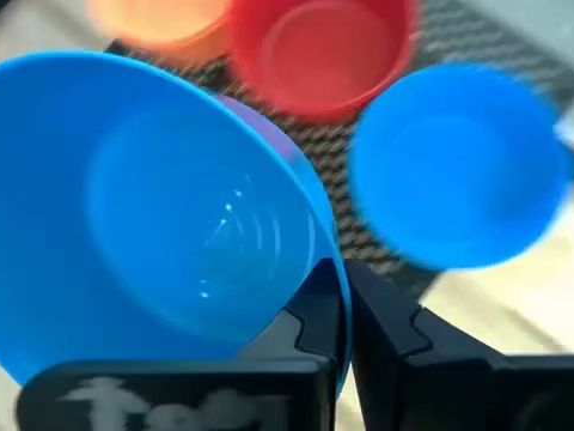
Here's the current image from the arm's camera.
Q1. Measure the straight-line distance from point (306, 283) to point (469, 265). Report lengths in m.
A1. 0.151 m

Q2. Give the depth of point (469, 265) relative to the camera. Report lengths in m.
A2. 0.205 m

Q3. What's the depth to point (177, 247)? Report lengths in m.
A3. 0.146 m

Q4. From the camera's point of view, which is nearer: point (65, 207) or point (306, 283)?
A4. point (306, 283)

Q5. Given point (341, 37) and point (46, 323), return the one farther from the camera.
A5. point (341, 37)

